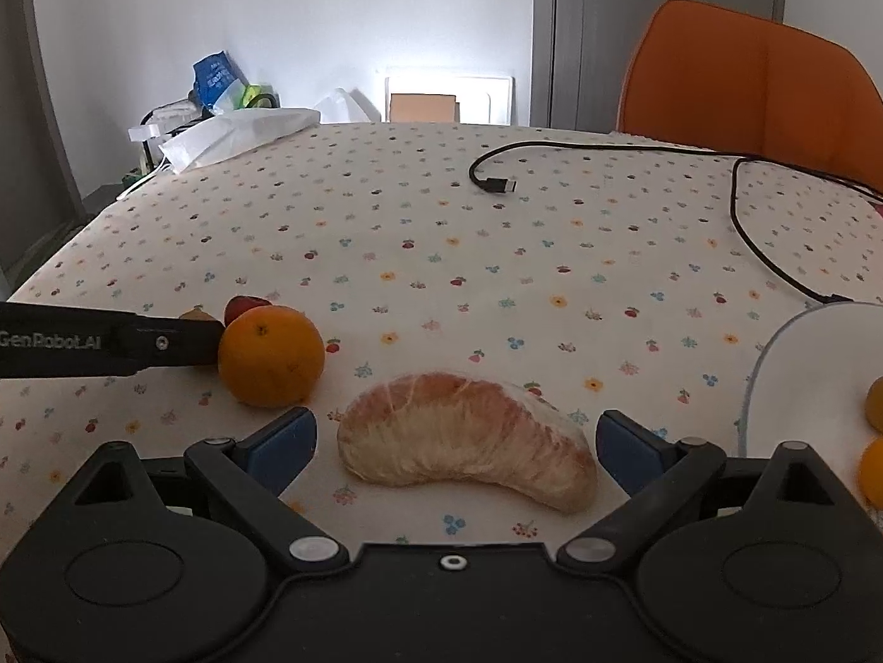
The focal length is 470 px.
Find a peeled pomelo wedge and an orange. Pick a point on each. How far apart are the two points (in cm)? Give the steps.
Peeled pomelo wedge: at (469, 440), depth ≈ 15.1 cm
Orange: at (271, 354), depth ≈ 16.4 cm
Gap across the image ≈ 7.7 cm
Depth gap = 16.4 - 15.1 = 1.3 cm
Distance = sqrt(gap across the image^2 + depth gap^2) = sqrt(7.7^2 + 1.3^2) = 7.8 cm
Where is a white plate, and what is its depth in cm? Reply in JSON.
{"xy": [820, 351], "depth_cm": 15.0}
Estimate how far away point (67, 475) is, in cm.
14.2
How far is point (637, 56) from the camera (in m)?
0.53
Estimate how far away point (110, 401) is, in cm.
17.8
